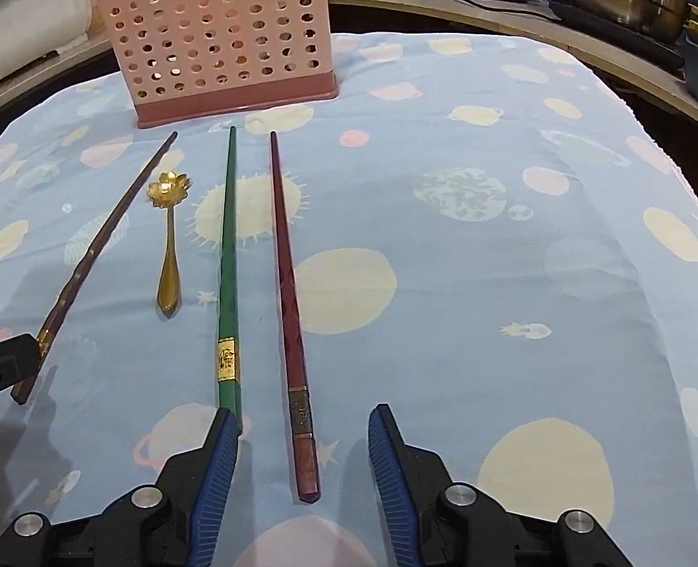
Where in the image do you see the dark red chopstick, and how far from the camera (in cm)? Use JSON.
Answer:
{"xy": [287, 298], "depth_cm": 17.4}

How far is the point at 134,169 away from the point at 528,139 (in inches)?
11.26

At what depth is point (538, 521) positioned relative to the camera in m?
0.070

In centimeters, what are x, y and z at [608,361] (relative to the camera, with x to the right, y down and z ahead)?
(10.5, 2.9, 13.9)

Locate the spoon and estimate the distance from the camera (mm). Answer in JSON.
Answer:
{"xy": [169, 232], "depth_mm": 215}

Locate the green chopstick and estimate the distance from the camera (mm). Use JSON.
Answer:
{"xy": [227, 265], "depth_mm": 190}

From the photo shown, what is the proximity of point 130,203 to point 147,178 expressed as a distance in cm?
2.9

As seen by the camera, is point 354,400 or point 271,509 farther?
point 354,400

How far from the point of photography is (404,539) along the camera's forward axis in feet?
0.231

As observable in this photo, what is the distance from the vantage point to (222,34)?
0.884ft

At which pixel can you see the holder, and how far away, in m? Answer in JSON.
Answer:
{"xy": [217, 54], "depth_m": 0.282}

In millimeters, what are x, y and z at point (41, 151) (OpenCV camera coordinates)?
(-318, -150, 327)

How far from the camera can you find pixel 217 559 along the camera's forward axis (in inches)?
4.04

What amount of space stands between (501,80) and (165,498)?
1.285 feet

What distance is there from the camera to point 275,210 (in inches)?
8.60

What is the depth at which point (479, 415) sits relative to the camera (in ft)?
0.434

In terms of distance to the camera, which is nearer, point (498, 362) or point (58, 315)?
point (498, 362)

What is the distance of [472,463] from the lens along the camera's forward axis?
12.0cm

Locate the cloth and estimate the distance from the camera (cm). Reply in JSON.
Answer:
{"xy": [533, 338], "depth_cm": 15.1}

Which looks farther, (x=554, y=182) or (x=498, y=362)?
(x=554, y=182)

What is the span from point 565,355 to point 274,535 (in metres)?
0.125

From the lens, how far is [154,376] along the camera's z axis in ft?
0.496
